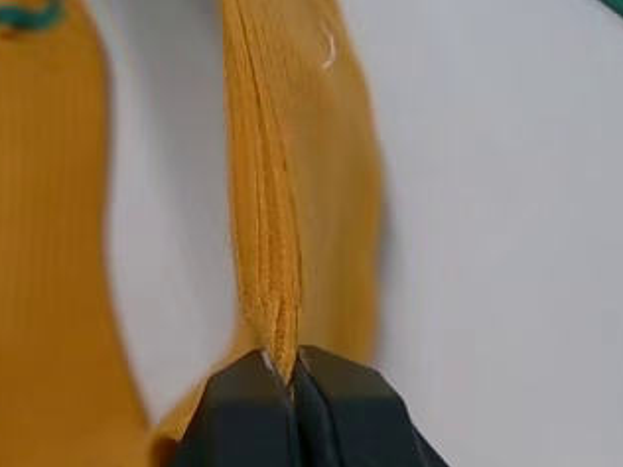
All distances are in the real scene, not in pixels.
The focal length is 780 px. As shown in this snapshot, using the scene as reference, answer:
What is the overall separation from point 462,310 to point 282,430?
143mm

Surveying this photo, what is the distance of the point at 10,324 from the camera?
0.610 ft

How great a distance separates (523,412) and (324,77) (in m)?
0.100

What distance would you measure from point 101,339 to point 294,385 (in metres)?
0.117

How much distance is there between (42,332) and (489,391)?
0.374 ft

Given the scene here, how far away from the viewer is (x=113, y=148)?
0.222 meters

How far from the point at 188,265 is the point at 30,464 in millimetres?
67

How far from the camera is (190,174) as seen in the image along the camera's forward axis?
0.725ft

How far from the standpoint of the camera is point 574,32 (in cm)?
26.6

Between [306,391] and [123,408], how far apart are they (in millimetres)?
114

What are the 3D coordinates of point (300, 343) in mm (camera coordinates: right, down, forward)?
(-2, 15, 102)

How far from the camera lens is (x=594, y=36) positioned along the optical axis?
0.266 m

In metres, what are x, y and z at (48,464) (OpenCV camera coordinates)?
(-0.061, 0.054, 0.169)

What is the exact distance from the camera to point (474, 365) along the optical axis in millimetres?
200

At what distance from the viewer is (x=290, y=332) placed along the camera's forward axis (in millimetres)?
101

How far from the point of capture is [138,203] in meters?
0.215

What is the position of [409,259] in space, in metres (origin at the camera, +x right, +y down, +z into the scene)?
(0.026, 0.007, 0.213)

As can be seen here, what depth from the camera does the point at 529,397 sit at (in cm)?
19.8
